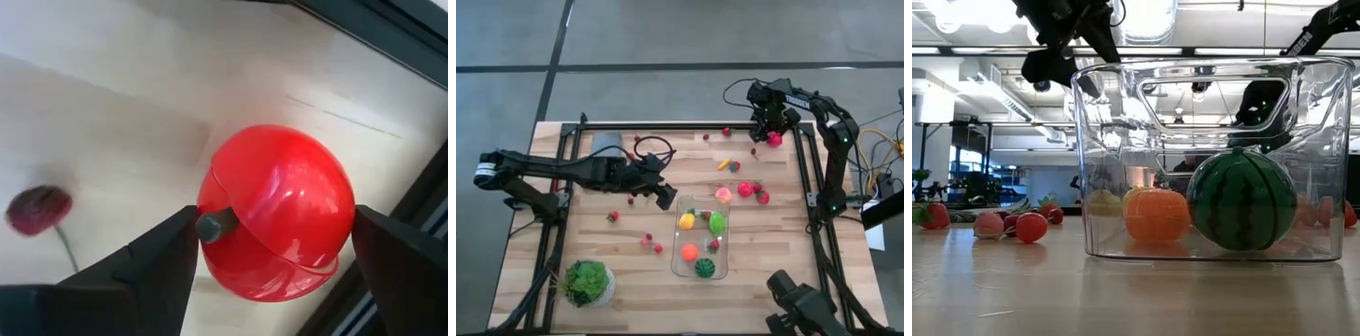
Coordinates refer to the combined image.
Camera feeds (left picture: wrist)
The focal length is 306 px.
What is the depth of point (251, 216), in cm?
8.3
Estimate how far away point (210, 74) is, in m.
0.12
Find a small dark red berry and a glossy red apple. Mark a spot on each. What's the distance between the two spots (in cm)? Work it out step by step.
Small dark red berry: at (40, 209), depth ≈ 10.8 cm
Glossy red apple: at (274, 214), depth ≈ 8.2 cm
Gap across the image ≈ 8.2 cm
Depth gap = 10.8 − 8.2 = 2.6 cm
Distance = √(gap across the image² + depth gap²) = √(8.2² + 2.6²) = 8.6 cm
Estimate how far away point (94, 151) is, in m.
0.12
